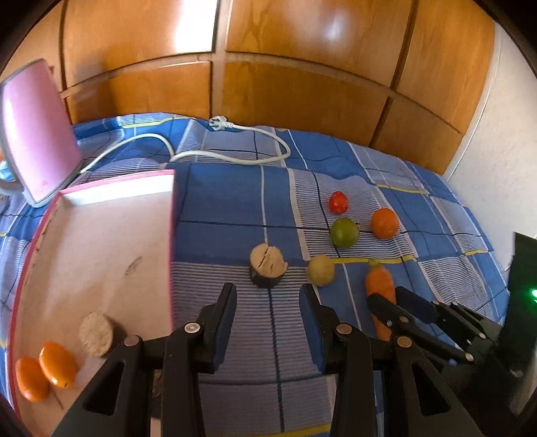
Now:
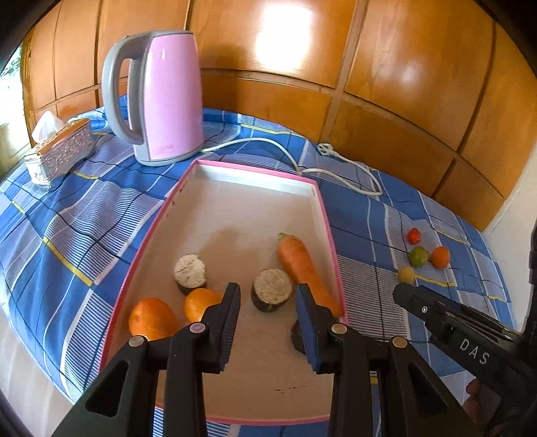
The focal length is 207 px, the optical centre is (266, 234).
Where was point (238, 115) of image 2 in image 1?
[118, 118]
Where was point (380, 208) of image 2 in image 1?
[282, 176]
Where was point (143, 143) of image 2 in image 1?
[24, 189]
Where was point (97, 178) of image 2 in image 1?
[6, 235]
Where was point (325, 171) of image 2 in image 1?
[198, 152]
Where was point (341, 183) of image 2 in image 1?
[221, 159]
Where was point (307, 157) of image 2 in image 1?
[189, 140]
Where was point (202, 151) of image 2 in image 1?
[80, 173]
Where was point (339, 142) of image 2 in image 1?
[233, 110]
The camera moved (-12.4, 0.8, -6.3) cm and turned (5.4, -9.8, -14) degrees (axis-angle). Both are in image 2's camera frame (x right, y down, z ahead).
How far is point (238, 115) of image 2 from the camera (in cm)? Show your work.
In image 1: (118, 118)
Lens distortion: too large to triangulate
Estimated depth ≈ 42.6 cm
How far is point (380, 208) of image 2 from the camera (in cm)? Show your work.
In image 1: (282, 176)
Lens distortion: too large to triangulate
Estimated depth ≈ 32.9 cm
